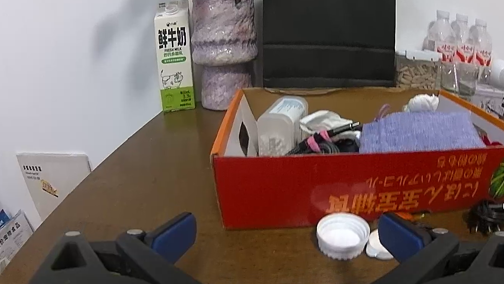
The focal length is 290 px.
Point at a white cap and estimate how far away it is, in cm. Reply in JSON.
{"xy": [342, 234], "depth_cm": 20.6}
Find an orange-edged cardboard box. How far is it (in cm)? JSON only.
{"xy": [261, 192], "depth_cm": 21.7}
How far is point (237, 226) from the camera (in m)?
0.232
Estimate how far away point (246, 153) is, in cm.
30.8
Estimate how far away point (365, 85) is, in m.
0.535
